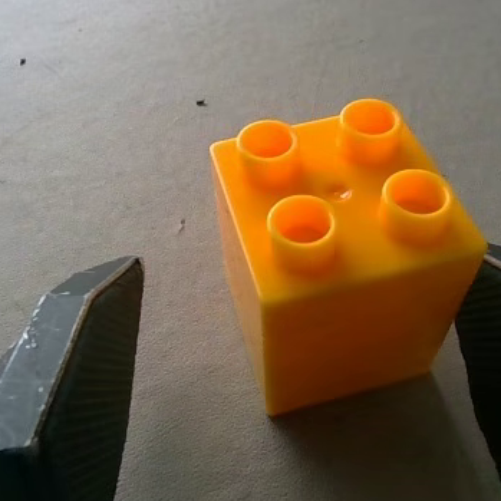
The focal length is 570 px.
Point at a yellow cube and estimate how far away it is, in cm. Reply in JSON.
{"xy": [355, 249], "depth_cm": 7.5}
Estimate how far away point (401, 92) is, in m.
0.154
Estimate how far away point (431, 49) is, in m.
0.165
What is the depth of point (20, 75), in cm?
17.9
